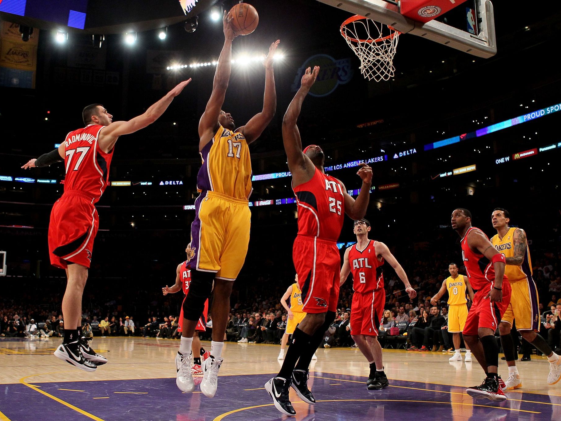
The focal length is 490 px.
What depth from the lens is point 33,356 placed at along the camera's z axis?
1165 centimetres

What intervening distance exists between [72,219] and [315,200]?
2.29 meters

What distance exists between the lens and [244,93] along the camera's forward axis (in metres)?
36.9

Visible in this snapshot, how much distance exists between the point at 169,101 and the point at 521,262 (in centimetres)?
531

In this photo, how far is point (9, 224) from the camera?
36529 mm

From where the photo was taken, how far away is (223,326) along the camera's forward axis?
4.31 meters

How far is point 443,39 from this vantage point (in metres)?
6.26

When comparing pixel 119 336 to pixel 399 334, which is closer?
pixel 399 334

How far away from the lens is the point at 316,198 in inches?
196

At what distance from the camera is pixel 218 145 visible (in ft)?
14.7

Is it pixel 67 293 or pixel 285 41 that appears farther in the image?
pixel 285 41

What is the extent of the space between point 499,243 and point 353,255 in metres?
2.18

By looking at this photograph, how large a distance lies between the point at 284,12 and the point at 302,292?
2986 centimetres

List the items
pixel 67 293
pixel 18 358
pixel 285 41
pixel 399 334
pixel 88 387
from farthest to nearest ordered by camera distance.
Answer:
pixel 285 41, pixel 399 334, pixel 18 358, pixel 88 387, pixel 67 293

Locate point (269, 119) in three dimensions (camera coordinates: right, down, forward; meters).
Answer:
(-0.11, -0.91, 4.93)

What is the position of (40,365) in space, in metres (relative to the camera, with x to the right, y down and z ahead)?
(-4.53, 2.92, 9.21)

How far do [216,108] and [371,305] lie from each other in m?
4.03

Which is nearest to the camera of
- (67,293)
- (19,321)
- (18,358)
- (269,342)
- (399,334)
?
(67,293)

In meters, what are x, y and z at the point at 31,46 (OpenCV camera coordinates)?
(-14.88, -9.76, 29.20)

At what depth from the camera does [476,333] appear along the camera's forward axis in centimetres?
632

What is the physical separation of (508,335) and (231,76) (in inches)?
1236

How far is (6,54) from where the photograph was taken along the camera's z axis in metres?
29.4

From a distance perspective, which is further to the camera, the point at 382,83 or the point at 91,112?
the point at 382,83
